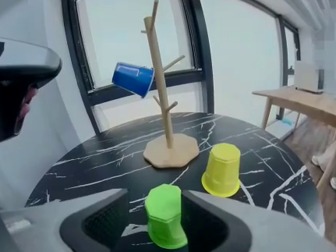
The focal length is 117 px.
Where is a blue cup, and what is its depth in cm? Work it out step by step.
Location: (132, 78)
Endpoints: (130, 92), (135, 65)
Apparent size = sqrt((135 - 130)^2 + (92 - 65)^2) = 27 px
Real size ≈ 5.5 cm
Distance = focal length * real size / apparent size = 117 * 5.5 / 27 = 23.8 cm
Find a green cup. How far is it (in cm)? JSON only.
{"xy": [165, 214], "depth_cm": 10.8}
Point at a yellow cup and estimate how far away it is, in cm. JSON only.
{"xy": [222, 169], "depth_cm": 16.3}
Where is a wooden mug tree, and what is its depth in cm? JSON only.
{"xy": [163, 86], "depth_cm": 26.0}
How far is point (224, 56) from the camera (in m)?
0.873
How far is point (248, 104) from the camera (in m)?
1.167
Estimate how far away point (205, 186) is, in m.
0.204
